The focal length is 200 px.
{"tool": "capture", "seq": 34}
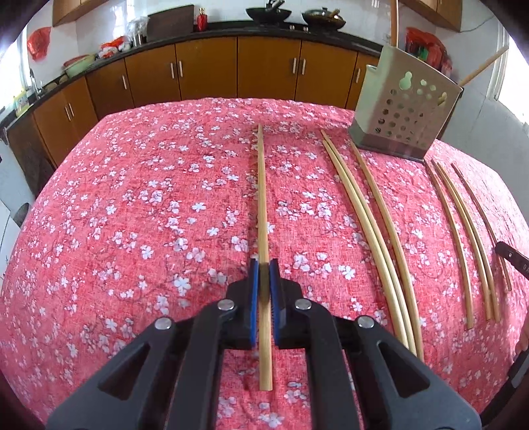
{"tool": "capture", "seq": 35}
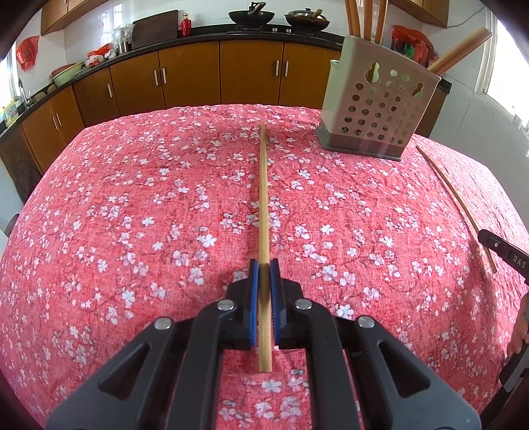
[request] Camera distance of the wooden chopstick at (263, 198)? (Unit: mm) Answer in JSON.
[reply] {"answer_mm": 163}
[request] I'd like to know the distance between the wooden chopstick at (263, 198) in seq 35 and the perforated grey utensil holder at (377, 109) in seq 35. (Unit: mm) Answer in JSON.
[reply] {"answer_mm": 168}
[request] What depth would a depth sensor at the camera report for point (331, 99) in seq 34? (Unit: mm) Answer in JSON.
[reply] {"answer_mm": 1173}
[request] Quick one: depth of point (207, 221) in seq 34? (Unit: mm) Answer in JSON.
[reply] {"answer_mm": 149}
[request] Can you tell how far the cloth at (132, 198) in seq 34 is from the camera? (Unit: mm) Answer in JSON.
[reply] {"answer_mm": 159}
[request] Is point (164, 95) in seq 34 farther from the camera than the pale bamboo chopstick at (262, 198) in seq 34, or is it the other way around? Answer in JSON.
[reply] {"answer": "point (164, 95) in seq 34"}
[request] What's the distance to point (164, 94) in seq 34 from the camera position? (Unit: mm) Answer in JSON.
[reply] {"answer_mm": 1063}
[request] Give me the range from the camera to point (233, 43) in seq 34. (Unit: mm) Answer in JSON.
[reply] {"answer_mm": 853}
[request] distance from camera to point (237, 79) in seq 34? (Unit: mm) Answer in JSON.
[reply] {"answer_mm": 1051}
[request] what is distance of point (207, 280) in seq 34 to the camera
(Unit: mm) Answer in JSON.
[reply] {"answer_mm": 122}
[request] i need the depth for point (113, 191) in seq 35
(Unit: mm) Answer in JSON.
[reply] {"answer_mm": 166}
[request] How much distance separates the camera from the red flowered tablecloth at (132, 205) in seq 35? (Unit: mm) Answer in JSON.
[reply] {"answer_mm": 157}
